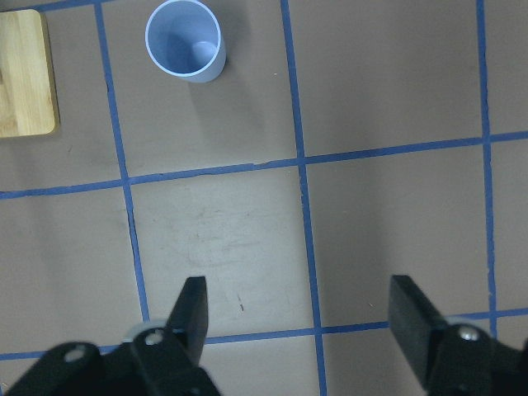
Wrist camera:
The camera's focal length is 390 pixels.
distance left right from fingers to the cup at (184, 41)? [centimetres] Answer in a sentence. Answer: The lateral offset of the cup at (184, 41) from the gripper fingertips is 12.7 centimetres to the left.
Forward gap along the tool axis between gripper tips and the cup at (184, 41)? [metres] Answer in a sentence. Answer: Depth-wise, along the approach, the cup at (184, 41) lies in front of the fingers by 0.356 metres.
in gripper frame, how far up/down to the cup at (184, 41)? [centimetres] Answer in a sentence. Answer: In the gripper's own frame, the vertical correction needed to align with the cup at (184, 41) is 16.1 centimetres up.
